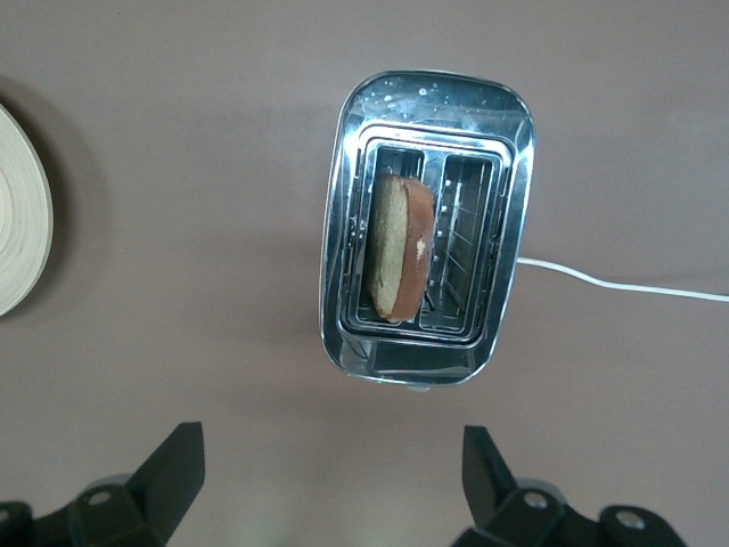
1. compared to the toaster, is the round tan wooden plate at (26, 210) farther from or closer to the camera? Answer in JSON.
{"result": "farther"}
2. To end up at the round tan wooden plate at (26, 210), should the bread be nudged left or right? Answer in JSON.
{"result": "left"}
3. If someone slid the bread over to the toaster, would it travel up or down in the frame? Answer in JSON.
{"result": "up"}
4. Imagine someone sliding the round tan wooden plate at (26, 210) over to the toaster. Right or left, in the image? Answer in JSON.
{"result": "right"}
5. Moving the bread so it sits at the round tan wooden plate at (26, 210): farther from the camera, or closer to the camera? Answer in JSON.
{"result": "farther"}
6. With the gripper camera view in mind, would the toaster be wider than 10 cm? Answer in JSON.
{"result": true}
